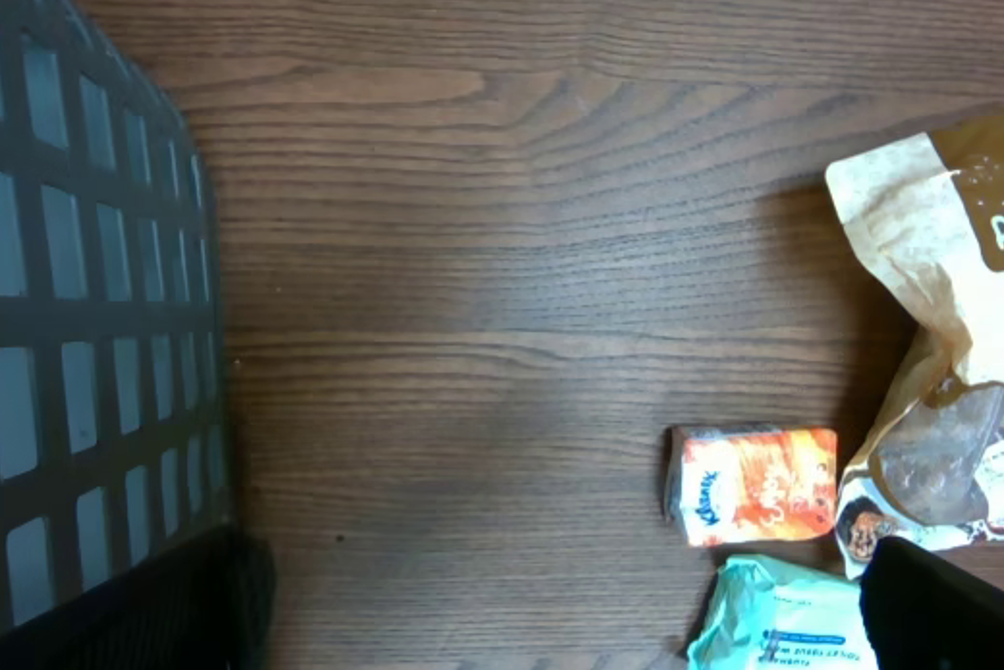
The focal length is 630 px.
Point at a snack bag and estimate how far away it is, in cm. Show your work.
Location: (750, 474)
Edge pixels: (667, 485), (833, 485)
Size in pixels = 833 − 667 = 166 px
Actual size ≈ 7.8 cm
Depth = focal length × actual size / size in pixels = 630 × 7.8 / 166 = 29.6 cm
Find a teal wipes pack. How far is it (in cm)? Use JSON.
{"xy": [780, 640], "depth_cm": 29.4}
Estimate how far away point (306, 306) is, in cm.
29.2
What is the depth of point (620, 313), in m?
0.308
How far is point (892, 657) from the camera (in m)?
0.088
